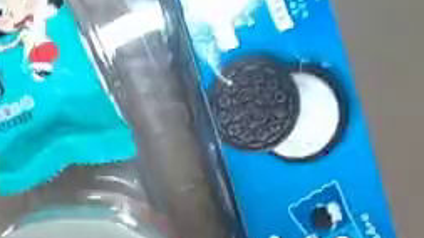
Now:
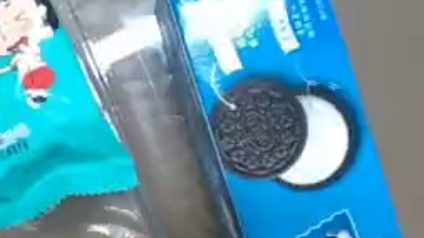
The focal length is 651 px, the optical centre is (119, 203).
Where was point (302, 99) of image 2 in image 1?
[295, 76]
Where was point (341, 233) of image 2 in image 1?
[330, 204]
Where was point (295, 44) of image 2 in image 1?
[290, 23]
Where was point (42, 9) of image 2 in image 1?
out of view
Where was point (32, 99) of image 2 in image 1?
[37, 73]
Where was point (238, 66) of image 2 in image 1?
[235, 44]
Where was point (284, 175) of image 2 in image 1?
[277, 148]
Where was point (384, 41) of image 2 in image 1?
[381, 21]
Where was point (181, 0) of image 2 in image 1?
out of view
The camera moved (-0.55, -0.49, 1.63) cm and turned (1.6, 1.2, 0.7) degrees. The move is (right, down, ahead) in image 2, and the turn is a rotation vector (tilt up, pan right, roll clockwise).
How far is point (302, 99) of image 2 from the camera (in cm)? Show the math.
Match in image 1: (295, 76)
Lens distortion: small
Without the rotation = (295, 76) rotated by (-1.6, -1.2, -0.7) degrees = (278, 93)
Disparity in x = 278 − 302 = -24 px
Pixels from centre = 278 − 119 = 159 px
Depth = (focal length × move right − pixels from centre × move ahead) / disparity = (651 × (-0.55) − 159 × 1.63) / (-24) = (-358.05 − 259.17) / (-24) = -617.22 / (-24) = 25.7 cm
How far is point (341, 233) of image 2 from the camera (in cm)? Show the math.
Match in image 1: (330, 204)
Lens distortion: small
Without the rotation = (330, 204) rotated by (-1.6, -1.2, -0.7) degrees = (315, 220)
Disparity in x = 315 − 341 = -26 px
Pixels from centre = 315 − 119 = 196 px
Depth = (focal length × move right − pixels from centre × move ahead) / disparity = (651 × (-0.55) − 196 × 1.63) / (-26) = (-358.05 − 319.48) / (-26) = -677.53 / (-26) = 26.1 cm
